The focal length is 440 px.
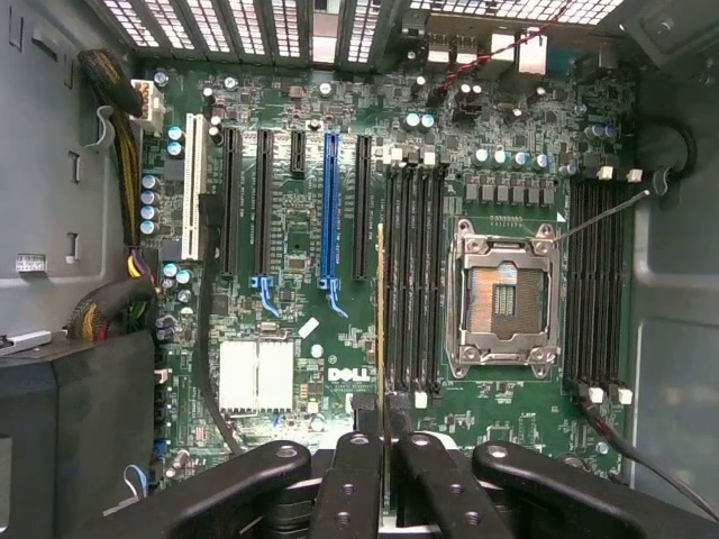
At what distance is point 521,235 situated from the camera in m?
0.29

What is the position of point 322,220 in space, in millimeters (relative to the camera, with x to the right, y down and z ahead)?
(-22, -34, 273)

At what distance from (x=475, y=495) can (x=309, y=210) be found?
8.63 inches

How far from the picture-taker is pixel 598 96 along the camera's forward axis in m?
0.30

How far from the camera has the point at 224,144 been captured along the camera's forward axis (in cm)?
26.4

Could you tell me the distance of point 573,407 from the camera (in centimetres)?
29.7

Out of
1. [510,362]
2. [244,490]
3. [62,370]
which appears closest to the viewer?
[244,490]

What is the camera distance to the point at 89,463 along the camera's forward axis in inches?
6.99

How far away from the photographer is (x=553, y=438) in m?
0.30

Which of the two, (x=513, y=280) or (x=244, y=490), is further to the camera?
(x=513, y=280)

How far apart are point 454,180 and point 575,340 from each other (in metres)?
0.13

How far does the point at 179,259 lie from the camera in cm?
26.6

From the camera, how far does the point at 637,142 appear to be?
299mm

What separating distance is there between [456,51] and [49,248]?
24.7 cm

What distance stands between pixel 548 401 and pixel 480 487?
0.780 feet

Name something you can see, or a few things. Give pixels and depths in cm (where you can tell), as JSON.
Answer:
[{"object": "motherboard", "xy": [291, 337], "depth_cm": 27.8}, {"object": "ram", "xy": [380, 314]}]

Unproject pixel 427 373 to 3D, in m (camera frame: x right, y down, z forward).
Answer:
(0.044, 0.063, 0.283)

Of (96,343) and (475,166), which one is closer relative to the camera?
(96,343)
